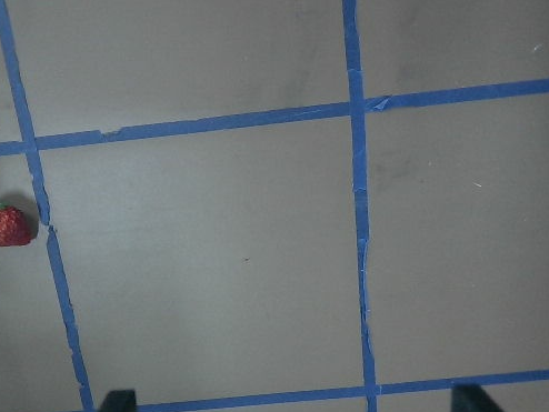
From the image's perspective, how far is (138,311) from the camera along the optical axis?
1.352 ft

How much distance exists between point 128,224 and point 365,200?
0.596ft

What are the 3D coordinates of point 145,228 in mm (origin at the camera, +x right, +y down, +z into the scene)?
(-100, 17, 394)

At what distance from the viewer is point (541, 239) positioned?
405 mm

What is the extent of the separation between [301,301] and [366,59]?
19.0 cm

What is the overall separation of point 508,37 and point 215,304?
291 millimetres

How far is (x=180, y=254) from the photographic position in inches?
15.76

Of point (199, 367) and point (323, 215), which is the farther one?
point (199, 367)

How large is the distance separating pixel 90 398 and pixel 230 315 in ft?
0.472

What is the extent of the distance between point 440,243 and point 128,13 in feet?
0.934

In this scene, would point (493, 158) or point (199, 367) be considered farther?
point (199, 367)

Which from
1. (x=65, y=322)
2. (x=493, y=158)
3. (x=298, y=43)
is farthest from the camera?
(x=65, y=322)

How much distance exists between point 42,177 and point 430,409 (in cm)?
36.9

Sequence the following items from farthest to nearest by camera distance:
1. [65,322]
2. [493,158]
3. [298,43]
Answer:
[65,322] → [493,158] → [298,43]

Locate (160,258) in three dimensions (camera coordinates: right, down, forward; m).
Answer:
(-0.089, 0.041, 0.401)

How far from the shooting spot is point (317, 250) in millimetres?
402

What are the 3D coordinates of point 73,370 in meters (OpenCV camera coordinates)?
(-0.169, 0.138, 0.425)

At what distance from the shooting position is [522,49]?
1.206 feet

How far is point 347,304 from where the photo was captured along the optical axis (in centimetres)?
41.5

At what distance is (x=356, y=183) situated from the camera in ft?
1.278

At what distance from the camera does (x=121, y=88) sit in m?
0.366

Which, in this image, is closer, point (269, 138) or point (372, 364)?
point (269, 138)

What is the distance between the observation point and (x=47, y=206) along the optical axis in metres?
0.387
